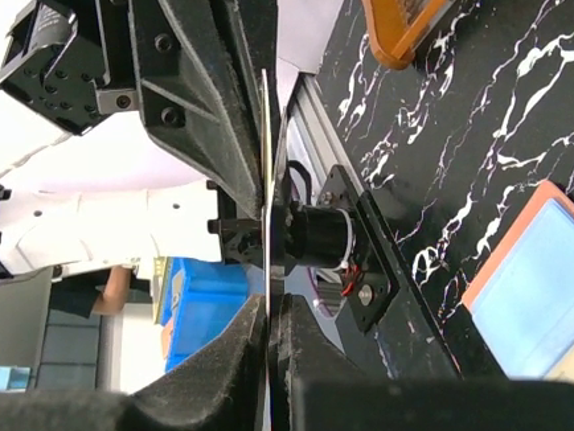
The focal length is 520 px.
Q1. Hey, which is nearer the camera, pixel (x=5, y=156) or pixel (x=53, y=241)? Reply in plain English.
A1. Pixel (x=5, y=156) is nearer.

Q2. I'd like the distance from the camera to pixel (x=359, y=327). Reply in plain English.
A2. I'd say 0.502m.

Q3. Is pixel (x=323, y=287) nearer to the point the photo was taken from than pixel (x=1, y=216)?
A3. No.

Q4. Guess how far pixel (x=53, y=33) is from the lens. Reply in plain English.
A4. 0.284m from the camera.

